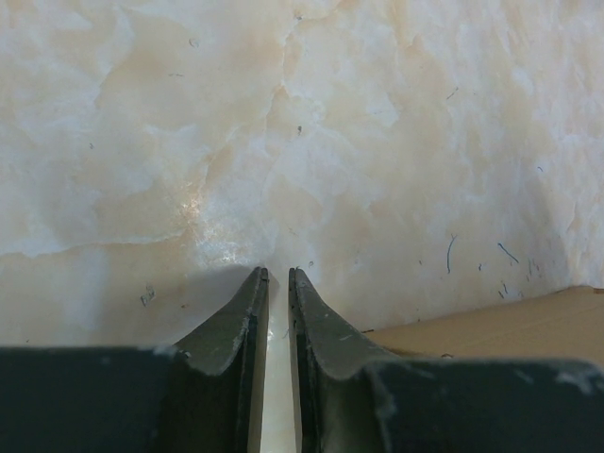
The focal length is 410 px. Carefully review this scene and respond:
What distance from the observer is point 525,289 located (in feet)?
0.842

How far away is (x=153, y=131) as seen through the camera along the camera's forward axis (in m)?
0.132

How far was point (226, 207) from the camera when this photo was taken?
0.146 m

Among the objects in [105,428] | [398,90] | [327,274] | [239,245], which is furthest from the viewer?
[398,90]

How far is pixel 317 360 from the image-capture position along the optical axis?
0.233ft

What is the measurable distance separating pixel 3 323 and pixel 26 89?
6.7cm

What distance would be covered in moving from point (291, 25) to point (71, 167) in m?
0.102

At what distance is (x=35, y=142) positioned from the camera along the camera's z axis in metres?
0.112

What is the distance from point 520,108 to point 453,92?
2.59 inches

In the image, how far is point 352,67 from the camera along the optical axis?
18.2cm

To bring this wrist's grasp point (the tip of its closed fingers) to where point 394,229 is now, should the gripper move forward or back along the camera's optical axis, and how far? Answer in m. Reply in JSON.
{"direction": "forward", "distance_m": 0.045}

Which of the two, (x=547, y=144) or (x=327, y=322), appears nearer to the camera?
(x=327, y=322)

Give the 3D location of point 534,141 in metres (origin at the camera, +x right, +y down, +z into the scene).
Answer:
(0.148, -0.054, 0.268)

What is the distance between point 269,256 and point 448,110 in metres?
0.131

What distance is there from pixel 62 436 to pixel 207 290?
114 mm

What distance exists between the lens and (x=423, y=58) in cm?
20.9

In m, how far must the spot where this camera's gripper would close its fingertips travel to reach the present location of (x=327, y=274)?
0.030

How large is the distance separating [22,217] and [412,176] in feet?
0.535

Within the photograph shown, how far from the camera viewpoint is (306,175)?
0.166 meters

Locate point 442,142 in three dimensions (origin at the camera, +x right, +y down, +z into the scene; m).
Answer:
(0.072, -0.043, 0.216)

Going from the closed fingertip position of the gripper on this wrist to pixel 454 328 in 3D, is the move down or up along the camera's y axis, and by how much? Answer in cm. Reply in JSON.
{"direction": "down", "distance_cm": 2.9}

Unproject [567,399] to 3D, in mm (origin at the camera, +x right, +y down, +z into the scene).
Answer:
(20, 13, 32)

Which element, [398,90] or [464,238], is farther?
[464,238]

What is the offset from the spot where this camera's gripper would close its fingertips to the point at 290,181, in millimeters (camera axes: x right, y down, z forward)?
(5, -37, 13)

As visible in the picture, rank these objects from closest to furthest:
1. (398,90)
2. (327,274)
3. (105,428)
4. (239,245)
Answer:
1. (105,428)
2. (239,245)
3. (327,274)
4. (398,90)

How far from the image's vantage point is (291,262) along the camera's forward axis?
0.161 metres

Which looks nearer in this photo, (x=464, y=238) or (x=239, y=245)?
(x=239, y=245)
